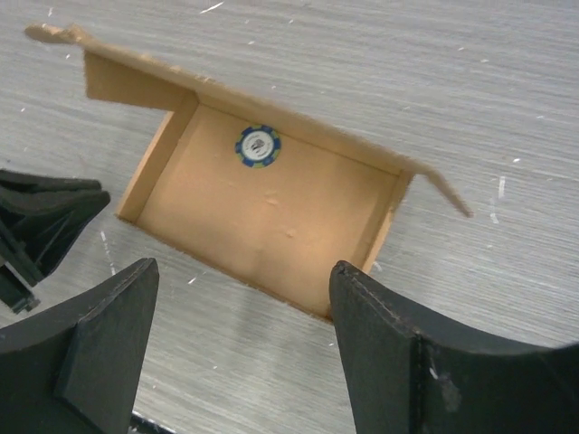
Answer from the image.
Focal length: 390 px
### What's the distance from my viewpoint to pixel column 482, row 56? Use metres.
approx. 0.349m

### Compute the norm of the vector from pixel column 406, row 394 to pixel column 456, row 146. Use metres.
approx. 0.290m

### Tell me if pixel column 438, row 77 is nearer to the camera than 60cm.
yes

